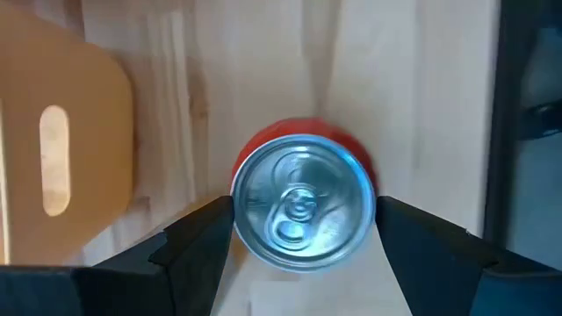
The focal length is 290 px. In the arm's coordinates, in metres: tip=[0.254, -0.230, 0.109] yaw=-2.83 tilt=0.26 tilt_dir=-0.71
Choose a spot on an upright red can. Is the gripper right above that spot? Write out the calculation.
Upright red can: pixel (302, 206)
Spot straight below the gripper: (309, 210)
Error right in the picture ≈ -0.002 m
Error up in the picture ≈ 0.003 m
Picture right, in the arm's axes = (cos(yaw), sin(yaw)) = (cos(-2.83), sin(-2.83)) = (-0.952, -0.307)
Picture up, in the arm's axes = (-sin(yaw), cos(yaw)) = (0.307, -0.952)
Move = error right × picture right + error up × picture up = -0.002 × (-0.952, -0.307) + 0.003 × (0.307, -0.952) = (0.003, -0.002) m
New position = tip + move = (0.254, -0.230) + (0.003, -0.002) = (0.257, -0.232) m
Length of the move = √(0.003² + (-0.002)²) = 0.004 m
Lined up (within 0.02 m)? 0.004 < 0.02, so yes
